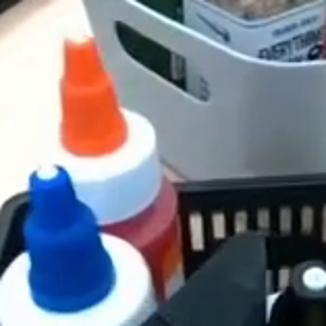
What distance is the surface at (202, 75) from the camera at?
Answer:
9.2 inches
Work out whether the surface at (150, 179) or the surface at (169, 129) is the more distant one.
Answer:
The surface at (169, 129)
I'm trying to figure out if the surface at (244, 32) or the surface at (115, 322) is closer to the camera. Which?
Answer:
The surface at (115, 322)
Estimate the real-world distance between the surface at (150, 179) and the surface at (115, 322).
Answer:
1.7 inches
What's the distance from my viewpoint to the surface at (183, 235)?
Answer:
8.3 inches
